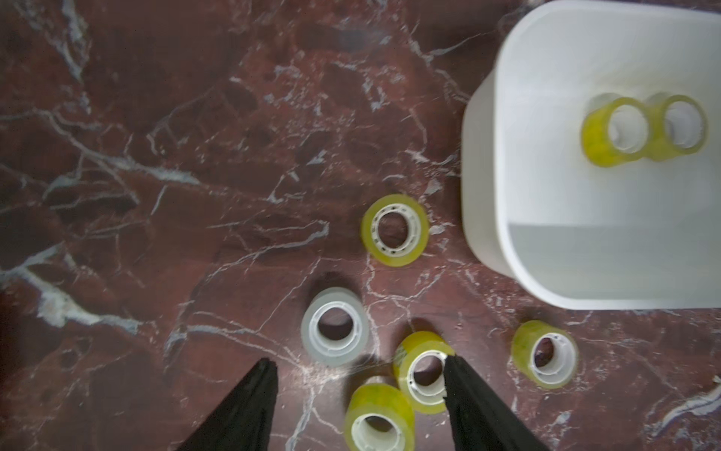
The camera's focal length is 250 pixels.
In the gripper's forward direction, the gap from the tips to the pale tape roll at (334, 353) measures 0.056 m.
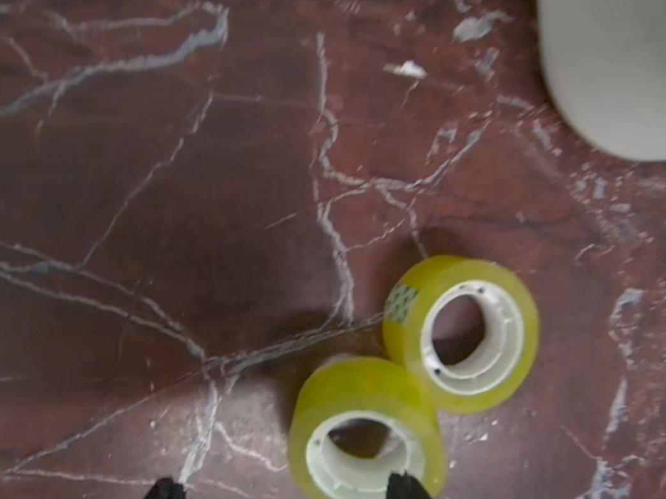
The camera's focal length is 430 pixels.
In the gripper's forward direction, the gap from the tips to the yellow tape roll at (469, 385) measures 0.047 m.
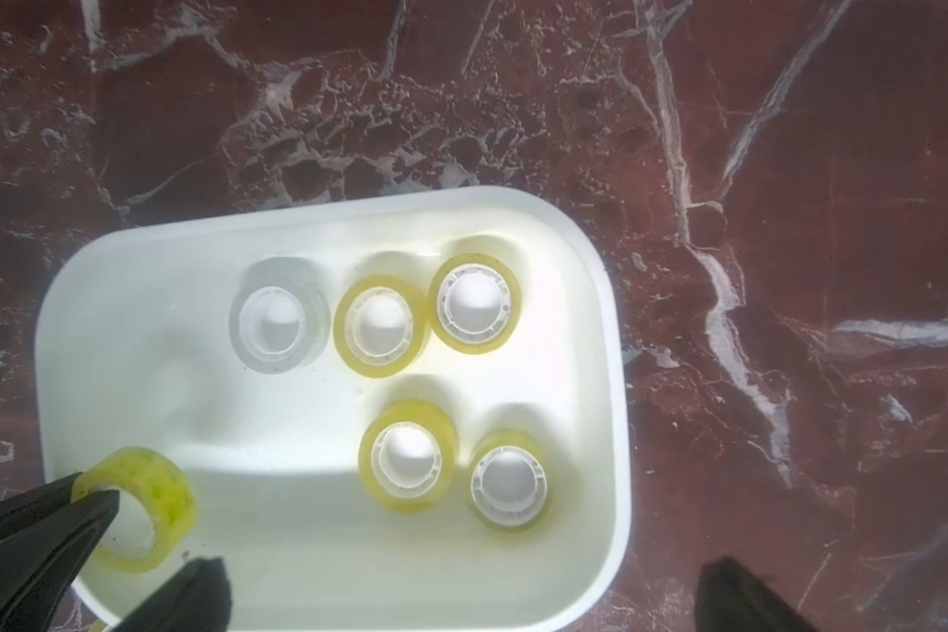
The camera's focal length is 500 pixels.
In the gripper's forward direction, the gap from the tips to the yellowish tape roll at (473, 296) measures 0.157 m.
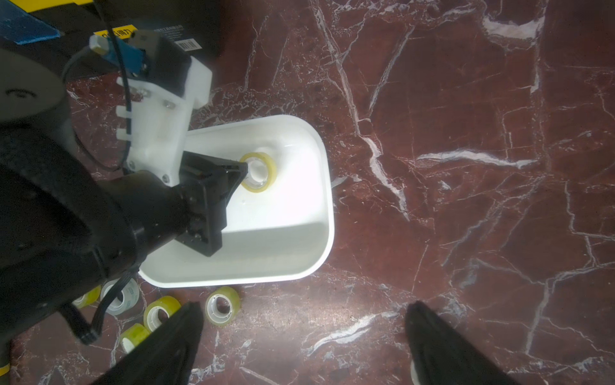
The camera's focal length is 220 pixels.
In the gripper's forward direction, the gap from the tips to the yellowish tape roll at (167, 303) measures 0.142 m.
